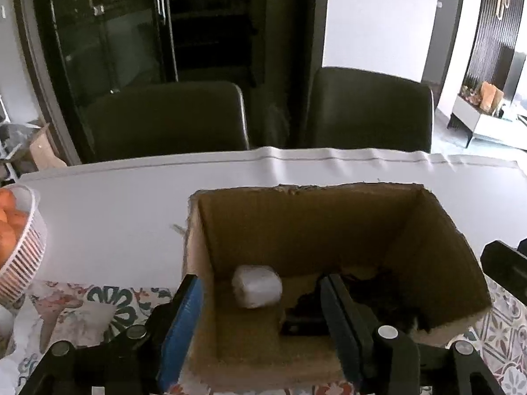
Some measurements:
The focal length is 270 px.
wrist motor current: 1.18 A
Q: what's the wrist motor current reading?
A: 1.18 A
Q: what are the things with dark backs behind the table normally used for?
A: sitting on
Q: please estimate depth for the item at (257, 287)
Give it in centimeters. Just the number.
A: 27.3
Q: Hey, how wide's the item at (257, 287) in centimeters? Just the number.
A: 5.3
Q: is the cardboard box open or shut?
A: open at the top
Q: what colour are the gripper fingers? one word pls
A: Blue
